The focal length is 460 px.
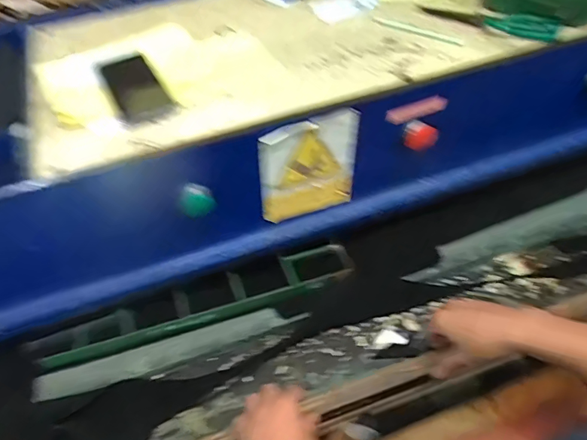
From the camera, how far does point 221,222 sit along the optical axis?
25.99 inches

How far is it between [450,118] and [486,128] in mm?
105

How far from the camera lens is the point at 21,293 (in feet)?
2.083

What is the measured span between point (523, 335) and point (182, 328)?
450mm

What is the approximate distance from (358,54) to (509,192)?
37.2 centimetres

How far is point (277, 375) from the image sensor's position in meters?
0.673

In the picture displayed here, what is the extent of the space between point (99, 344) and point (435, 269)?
53.8cm

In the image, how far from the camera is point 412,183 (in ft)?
2.511

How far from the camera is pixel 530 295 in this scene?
766 millimetres

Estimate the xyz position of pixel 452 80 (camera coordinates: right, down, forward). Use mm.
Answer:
(223, -197, 667)

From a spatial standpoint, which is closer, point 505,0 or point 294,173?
point 294,173

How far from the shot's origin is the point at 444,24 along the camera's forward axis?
74.8 centimetres

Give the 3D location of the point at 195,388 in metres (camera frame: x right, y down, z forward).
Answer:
(-0.143, 0.246, 0.665)

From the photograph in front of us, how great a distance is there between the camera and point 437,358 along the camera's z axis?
2.183 ft

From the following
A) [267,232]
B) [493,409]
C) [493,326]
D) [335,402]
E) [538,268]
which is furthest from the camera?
[493,409]

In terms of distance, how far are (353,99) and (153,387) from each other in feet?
1.606

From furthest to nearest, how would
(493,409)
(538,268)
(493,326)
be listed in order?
(493,409), (538,268), (493,326)

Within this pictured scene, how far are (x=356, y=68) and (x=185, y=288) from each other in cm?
41.4

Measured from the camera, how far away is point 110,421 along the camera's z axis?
63.3cm

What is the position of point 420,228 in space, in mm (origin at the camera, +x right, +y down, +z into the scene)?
(211, 15, 784)

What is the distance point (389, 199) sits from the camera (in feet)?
2.488

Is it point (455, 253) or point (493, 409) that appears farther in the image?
point (493, 409)

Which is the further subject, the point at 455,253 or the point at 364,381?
the point at 455,253
